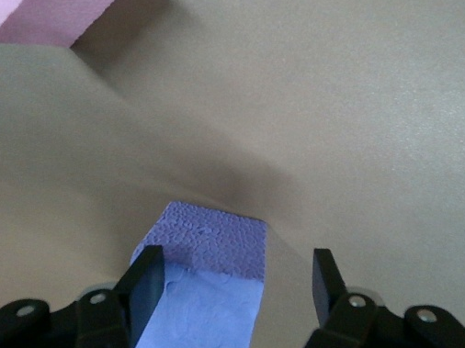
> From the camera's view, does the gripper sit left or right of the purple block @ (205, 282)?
right
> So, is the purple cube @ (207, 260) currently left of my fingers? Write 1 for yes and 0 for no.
1
